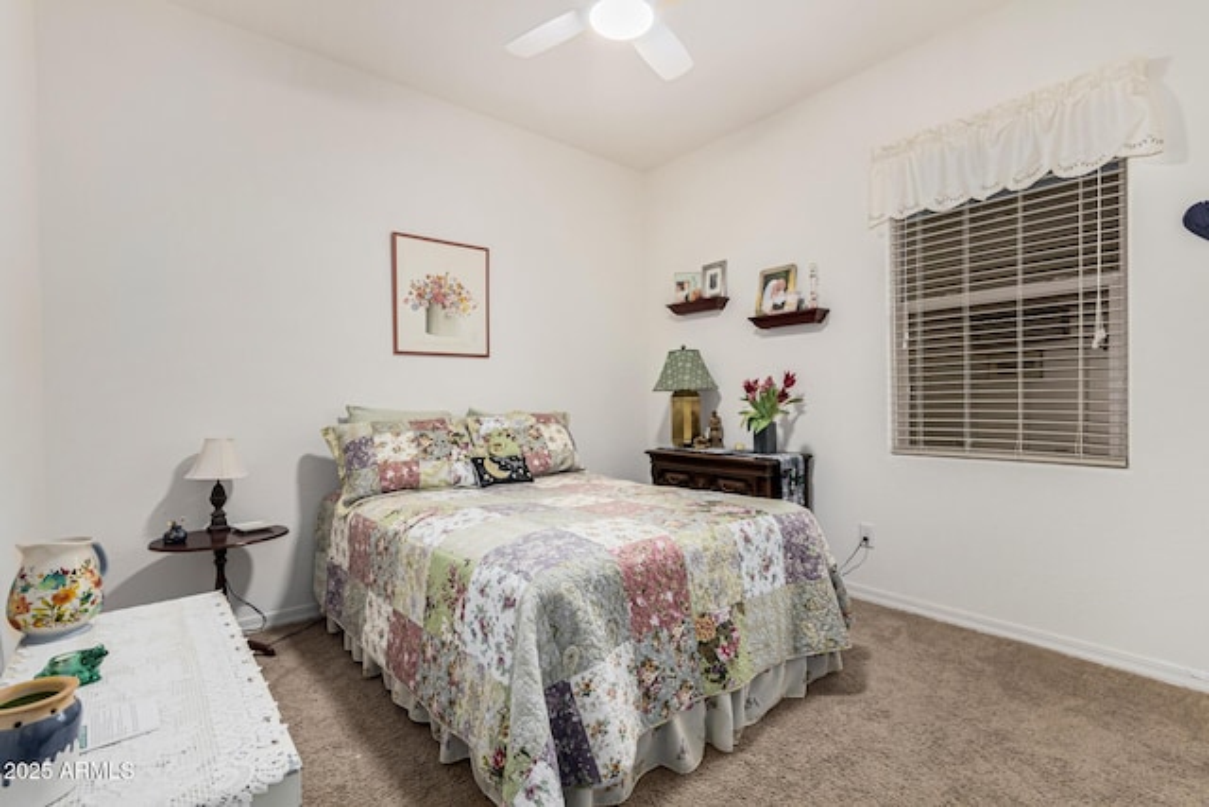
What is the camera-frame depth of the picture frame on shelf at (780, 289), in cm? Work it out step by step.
Opposite edges: (777, 266), (777, 313)
True size parallel to the image plane ≈ 28.7 cm
Apparent size = 313 − 266 = 47 px
Focal length ≈ 580 px
Depth = focal length × true size ÷ apparent size = 580 × 28.7 ÷ 47 = 354.2 cm
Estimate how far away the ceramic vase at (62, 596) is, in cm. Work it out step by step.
Opposite edges: (56, 540), (56, 637)
True size parallel to the image plane ≈ 20.7 cm
Apparent size = 637 − 540 = 97 px
Depth = focal length × true size ÷ apparent size = 580 × 20.7 ÷ 97 = 123.8 cm
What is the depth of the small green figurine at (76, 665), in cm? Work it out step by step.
Opposite edges: (36, 676), (104, 659)
True size parallel to the image plane ≈ 13.0 cm
Apparent size = √((104 − 36)² + (676 − 659)²) = 70 px
Depth = focal length × true size ÷ apparent size = 580 × 13.0 ÷ 70 = 107.7 cm
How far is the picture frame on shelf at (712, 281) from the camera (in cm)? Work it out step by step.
Opposite edges: (714, 261), (714, 297)
True size parallel to the image plane ≈ 24.4 cm
Apparent size = 297 − 261 = 36 px
Depth = focal length × true size ÷ apparent size = 580 × 24.4 ÷ 36 = 393.1 cm
